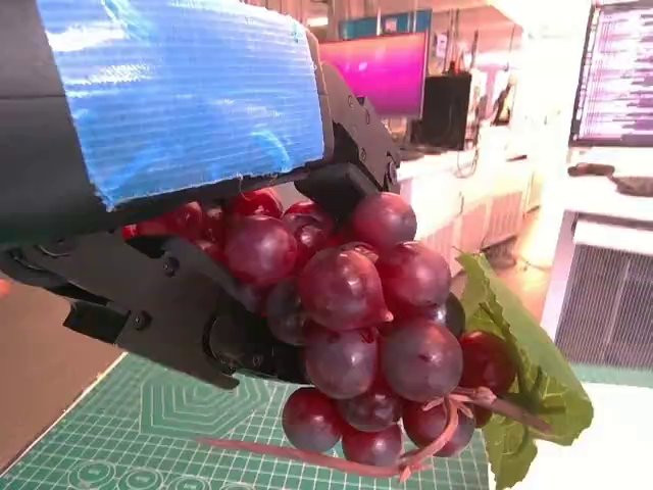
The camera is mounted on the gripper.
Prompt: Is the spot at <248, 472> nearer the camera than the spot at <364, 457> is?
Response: No

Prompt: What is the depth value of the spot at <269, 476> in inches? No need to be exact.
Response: 10

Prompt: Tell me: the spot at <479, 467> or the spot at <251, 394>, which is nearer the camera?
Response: spot at <479, 467>

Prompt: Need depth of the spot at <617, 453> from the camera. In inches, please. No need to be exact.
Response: 11

